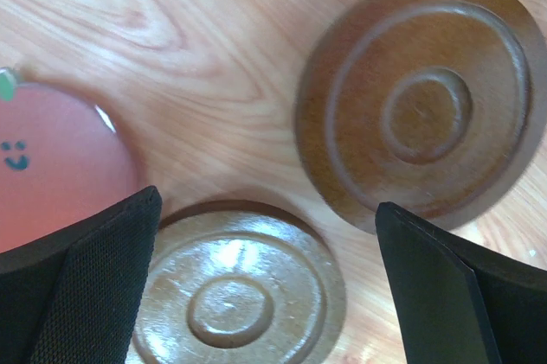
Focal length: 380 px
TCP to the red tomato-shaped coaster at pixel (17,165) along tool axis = 1.1cm
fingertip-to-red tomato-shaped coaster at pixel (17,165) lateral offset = left 10.1cm
